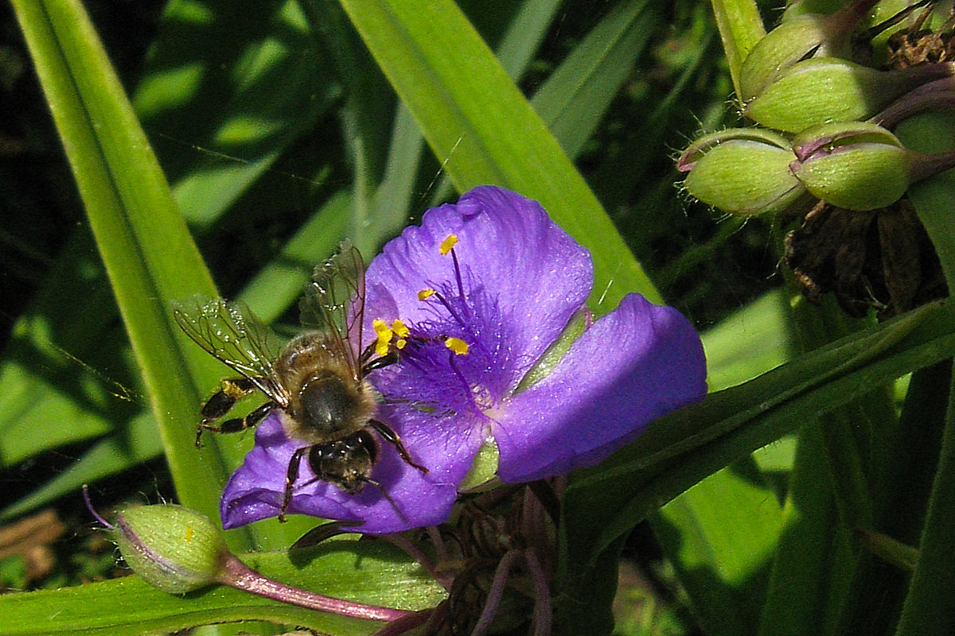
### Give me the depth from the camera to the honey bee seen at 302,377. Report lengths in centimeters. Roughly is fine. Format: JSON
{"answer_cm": 9}

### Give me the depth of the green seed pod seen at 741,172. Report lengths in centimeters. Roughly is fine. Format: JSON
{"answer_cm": 8}

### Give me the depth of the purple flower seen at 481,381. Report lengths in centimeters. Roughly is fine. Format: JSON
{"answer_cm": 9}

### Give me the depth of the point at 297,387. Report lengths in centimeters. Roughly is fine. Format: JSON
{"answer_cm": 9}

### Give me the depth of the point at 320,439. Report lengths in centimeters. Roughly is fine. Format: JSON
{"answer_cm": 9}

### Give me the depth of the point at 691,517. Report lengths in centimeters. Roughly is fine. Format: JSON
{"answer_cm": 11}

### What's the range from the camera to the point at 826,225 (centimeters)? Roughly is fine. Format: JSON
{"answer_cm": 9}

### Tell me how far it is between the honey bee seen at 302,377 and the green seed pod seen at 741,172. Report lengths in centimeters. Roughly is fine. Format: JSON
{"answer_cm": 3}

